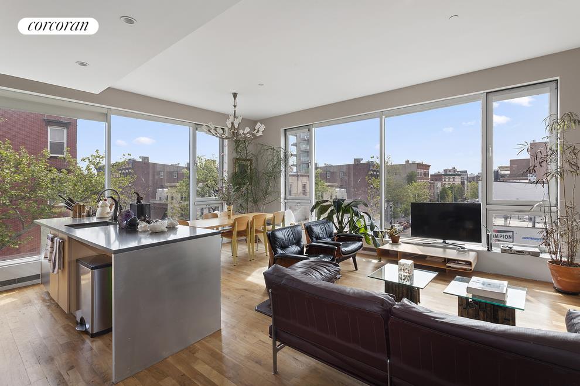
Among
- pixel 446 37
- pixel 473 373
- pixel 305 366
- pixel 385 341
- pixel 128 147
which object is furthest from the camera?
pixel 128 147

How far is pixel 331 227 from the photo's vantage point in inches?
184

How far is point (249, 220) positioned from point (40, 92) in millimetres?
3616

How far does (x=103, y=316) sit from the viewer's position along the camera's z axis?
2.59 m

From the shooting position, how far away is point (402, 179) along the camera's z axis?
17.0 ft

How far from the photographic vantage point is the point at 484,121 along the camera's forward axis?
4.38m

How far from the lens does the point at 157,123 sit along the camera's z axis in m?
5.61

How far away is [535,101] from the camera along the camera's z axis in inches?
159

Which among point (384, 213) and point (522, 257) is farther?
point (384, 213)

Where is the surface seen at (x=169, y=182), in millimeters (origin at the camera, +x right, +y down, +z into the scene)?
(-2471, -209, 5797)

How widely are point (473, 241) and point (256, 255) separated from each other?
363 cm

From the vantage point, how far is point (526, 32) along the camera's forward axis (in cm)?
316

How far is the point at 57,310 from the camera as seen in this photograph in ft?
10.2

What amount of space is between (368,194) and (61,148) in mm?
5247

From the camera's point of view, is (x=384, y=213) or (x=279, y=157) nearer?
(x=384, y=213)

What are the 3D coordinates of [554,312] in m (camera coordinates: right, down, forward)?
(2.81, 1.27, 3.02)

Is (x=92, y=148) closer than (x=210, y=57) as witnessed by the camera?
No

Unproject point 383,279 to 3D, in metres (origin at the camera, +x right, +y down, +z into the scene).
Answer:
(0.93, 0.87, 2.83)

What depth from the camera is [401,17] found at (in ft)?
9.37

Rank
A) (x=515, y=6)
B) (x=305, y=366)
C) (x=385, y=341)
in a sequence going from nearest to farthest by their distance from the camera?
(x=385, y=341) → (x=305, y=366) → (x=515, y=6)

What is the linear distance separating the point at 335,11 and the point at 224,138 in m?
2.67

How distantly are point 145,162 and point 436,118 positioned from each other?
17.5 ft

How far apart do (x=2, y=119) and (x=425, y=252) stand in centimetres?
632
